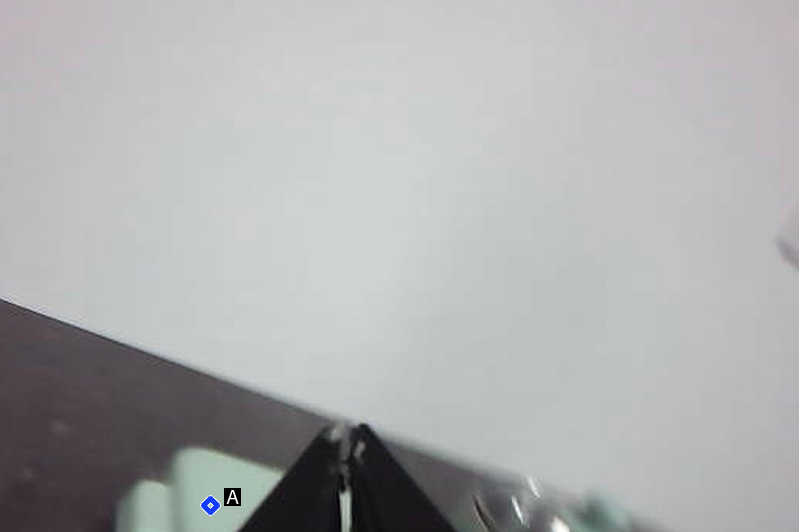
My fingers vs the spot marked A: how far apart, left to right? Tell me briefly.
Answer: Maybe 7.9 cm left.
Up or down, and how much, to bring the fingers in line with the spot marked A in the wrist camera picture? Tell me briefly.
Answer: Around 19.3 cm down, I think.
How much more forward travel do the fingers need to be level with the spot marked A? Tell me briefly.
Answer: Something like 23.1 cm.
